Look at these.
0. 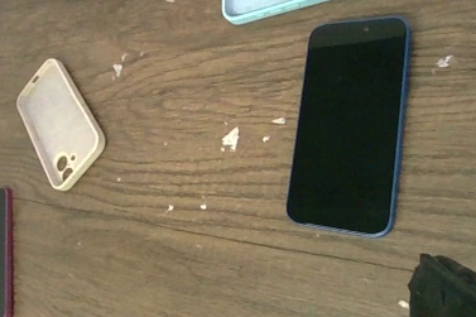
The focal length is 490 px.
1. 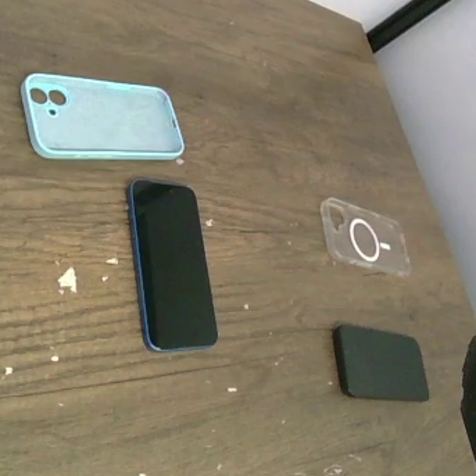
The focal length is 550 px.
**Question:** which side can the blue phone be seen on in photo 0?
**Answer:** right

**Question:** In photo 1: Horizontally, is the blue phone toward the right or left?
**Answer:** left

